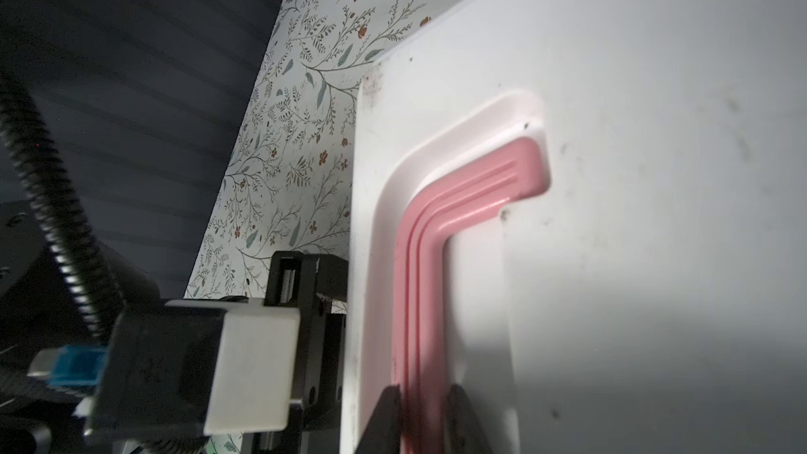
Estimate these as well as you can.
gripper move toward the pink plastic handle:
Right by 0.014 meters, then up by 0.048 meters, then forward by 0.031 meters
